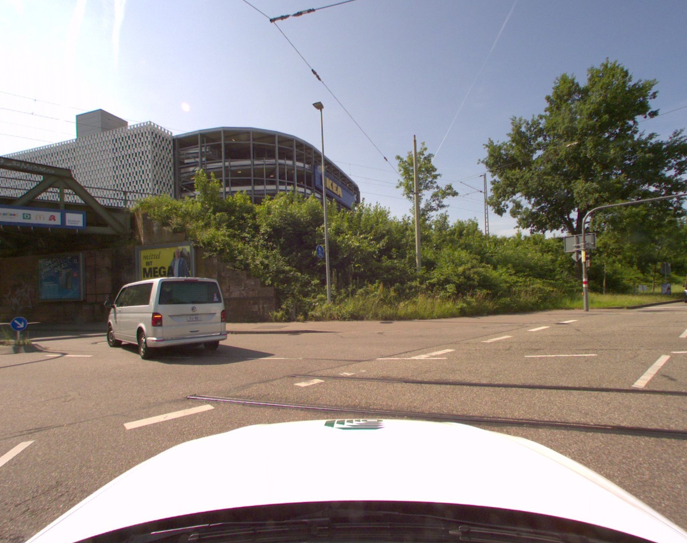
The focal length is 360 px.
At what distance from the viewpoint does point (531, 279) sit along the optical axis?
24.0 m

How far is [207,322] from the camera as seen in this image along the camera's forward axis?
861 centimetres

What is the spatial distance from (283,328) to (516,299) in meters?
12.3

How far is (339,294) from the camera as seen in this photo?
17.9 m

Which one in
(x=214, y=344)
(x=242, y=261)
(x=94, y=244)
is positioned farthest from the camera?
(x=94, y=244)

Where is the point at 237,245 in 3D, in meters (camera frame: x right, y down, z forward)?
(-5.63, -1.34, 19.28)

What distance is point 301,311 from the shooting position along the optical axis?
55.3 feet

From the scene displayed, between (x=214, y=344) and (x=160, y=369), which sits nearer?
(x=160, y=369)

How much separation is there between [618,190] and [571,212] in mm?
4680

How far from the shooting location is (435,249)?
81.3 feet

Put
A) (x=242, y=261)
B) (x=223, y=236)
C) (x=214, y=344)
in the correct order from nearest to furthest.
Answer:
(x=214, y=344) → (x=242, y=261) → (x=223, y=236)

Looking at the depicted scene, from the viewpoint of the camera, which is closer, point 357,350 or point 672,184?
point 357,350

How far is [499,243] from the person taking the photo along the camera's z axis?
3509cm

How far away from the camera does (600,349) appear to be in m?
7.72

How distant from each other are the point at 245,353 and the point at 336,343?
265 cm

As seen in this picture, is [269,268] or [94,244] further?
[94,244]

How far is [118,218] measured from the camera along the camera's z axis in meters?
21.3

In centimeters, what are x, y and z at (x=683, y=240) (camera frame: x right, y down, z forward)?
(3515, -311, 3639)

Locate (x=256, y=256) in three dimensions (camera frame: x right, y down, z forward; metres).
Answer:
(-4.60, -0.75, 19.14)

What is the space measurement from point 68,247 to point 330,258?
17649 mm

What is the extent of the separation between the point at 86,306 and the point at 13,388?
1759 centimetres

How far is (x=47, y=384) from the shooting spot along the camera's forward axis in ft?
21.8

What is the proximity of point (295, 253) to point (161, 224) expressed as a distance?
24.1 ft
